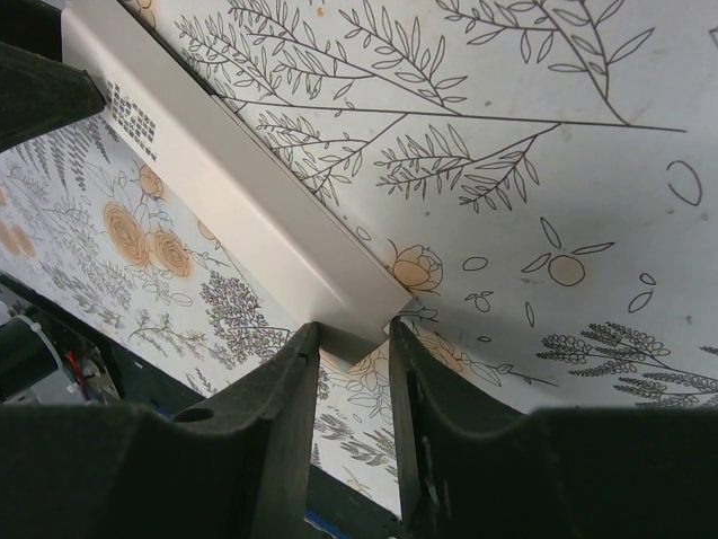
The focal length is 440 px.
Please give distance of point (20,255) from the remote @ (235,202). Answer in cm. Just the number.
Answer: 35
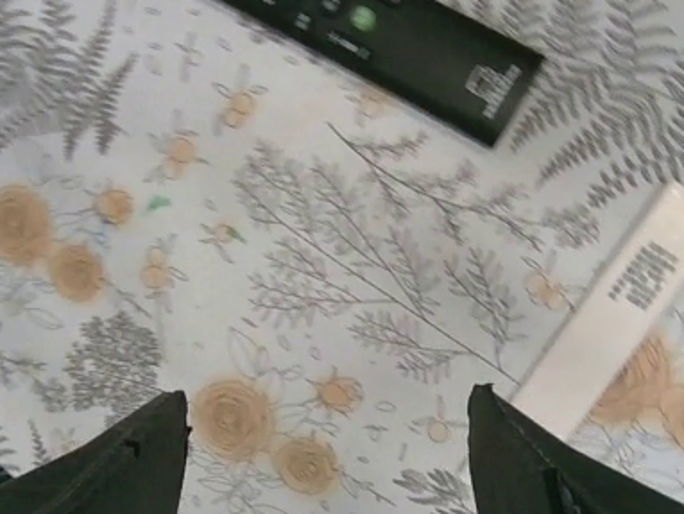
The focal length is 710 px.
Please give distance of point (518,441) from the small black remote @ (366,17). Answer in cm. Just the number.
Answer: 22
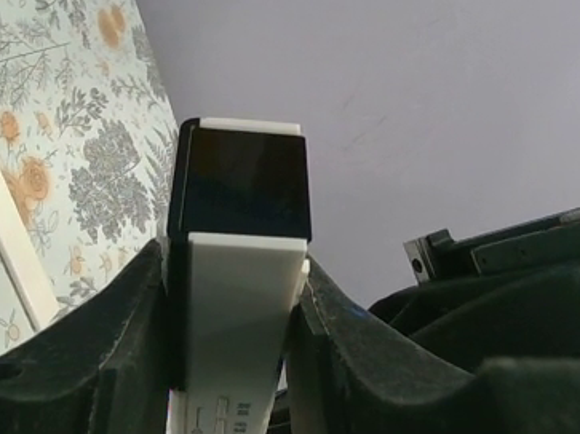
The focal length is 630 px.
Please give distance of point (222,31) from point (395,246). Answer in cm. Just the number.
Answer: 34
